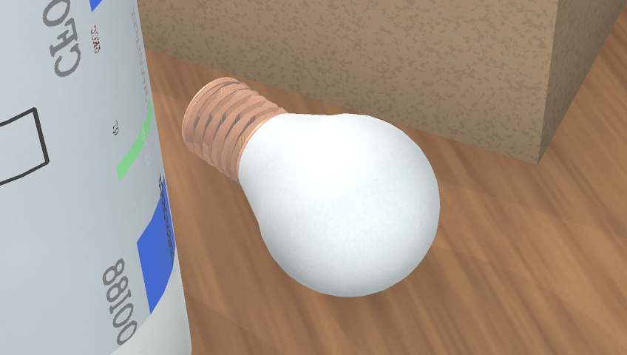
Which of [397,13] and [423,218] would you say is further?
[397,13]

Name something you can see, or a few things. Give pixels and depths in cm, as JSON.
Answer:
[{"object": "bulb", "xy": [321, 187], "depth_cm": 30.7}]

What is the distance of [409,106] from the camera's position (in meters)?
0.385

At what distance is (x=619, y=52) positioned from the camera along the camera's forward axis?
41.6 cm

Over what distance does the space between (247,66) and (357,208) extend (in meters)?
0.118

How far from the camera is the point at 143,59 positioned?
259 mm

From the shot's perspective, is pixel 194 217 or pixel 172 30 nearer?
pixel 194 217

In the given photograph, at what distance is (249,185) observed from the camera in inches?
13.01

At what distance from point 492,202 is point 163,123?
111mm

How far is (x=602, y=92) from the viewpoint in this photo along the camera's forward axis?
0.400 metres

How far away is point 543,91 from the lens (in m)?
0.356

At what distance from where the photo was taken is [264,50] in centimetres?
40.0

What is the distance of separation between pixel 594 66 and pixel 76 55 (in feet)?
0.764

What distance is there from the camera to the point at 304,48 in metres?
0.390

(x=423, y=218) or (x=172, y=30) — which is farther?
(x=172, y=30)

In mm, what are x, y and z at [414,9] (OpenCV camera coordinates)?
(30, -50, 359)

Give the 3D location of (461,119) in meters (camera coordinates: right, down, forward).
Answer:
(0.046, -0.018, 0.378)

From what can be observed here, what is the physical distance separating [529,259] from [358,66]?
0.085 metres
